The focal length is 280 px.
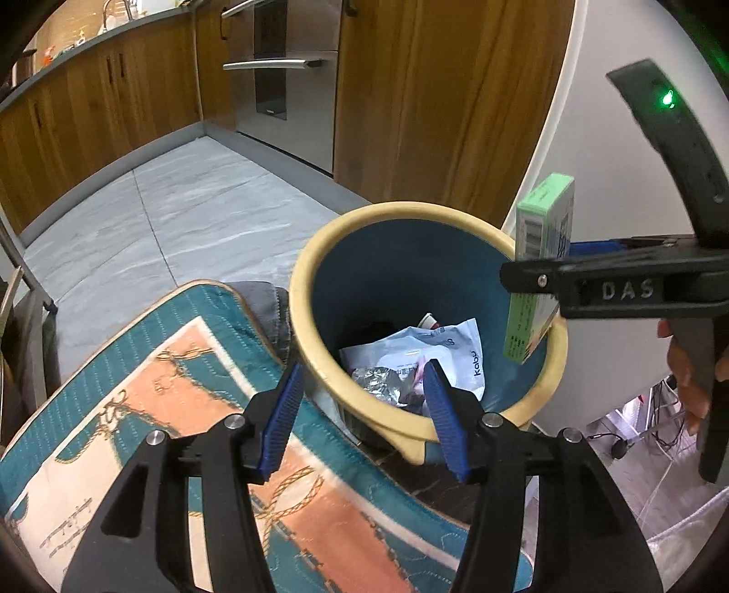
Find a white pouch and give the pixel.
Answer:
[438,351]

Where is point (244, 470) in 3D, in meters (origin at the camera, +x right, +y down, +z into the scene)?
(-0.031, 0.046, 0.060)

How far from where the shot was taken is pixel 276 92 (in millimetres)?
586

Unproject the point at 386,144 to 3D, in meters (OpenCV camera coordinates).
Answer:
(0.047, -0.291, 0.471)

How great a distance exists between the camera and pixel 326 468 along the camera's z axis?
161 millimetres

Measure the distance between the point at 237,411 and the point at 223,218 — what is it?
66.3cm

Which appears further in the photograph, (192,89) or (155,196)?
(192,89)

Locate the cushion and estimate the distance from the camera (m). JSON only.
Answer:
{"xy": [151, 411], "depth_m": 0.166}

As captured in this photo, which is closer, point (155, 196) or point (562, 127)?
point (562, 127)

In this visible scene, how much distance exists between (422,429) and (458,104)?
0.424m

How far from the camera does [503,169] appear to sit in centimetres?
34.5

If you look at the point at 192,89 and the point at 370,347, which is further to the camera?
the point at 192,89

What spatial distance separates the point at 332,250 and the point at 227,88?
3.298ft

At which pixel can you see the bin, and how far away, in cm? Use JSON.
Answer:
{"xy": [301, 292], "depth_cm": 21.5}

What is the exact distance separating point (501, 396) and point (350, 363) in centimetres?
19.3

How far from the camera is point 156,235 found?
63.6cm

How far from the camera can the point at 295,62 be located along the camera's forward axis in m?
0.424

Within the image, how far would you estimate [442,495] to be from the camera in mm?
335

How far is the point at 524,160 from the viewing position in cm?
31.1

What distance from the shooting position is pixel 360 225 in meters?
0.286
